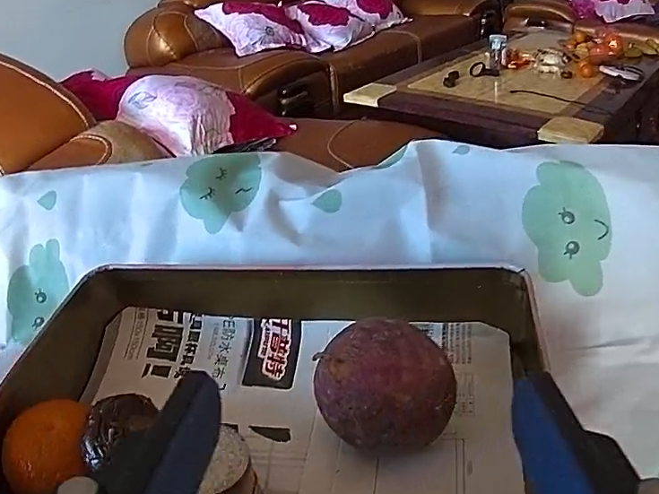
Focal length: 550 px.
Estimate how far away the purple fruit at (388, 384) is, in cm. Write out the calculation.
Actual size ≈ 4.8 cm
Edges: (314, 384), (455, 384)
Size in pixels = 455 - 314 = 141 px
Distance from the camera = focal length × actual size / size in pixels = 550 × 4.8 / 141 = 18.7 cm
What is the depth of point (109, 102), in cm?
133.2
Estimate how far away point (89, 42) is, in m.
2.282
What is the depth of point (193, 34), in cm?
230.1
